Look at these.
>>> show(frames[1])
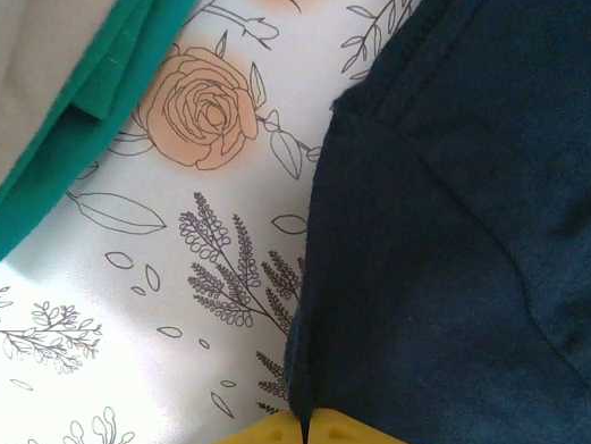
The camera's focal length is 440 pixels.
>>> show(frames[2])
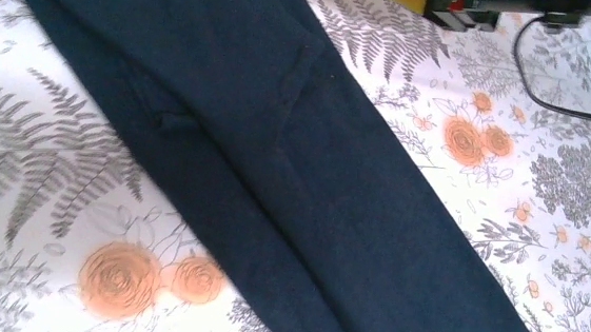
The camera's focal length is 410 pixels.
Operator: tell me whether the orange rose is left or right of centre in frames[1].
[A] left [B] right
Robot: [A] left
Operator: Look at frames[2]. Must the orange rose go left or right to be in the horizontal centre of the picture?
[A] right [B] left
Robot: [A] right
